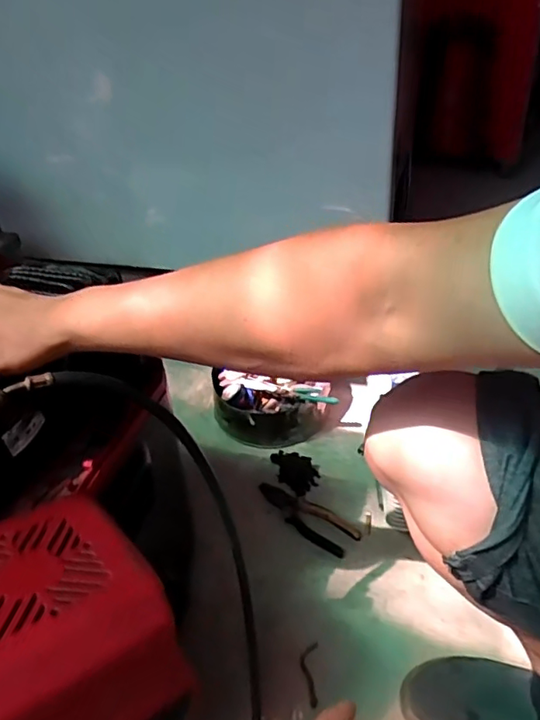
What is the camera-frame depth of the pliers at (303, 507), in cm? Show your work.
Edge pixels: (261, 483), (359, 541)
Real size across the view ≈ 19.2 cm
Apparent size = √((359 - 261)² + (541 - 483)²) = 114 px
Focal length ≈ 560 px
Distance from the camera = focal length · real size / apparent size = 560 · 19.2 / 114 = 94.3 cm
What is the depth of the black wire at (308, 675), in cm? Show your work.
Edge pixels: (313, 642), (313, 709)
Real size across the view ≈ 8.9 cm
Apparent size = 709 - 642 = 67 px
Distance from the camera = focal length · real size / apparent size = 560 · 8.9 / 67 = 74.4 cm
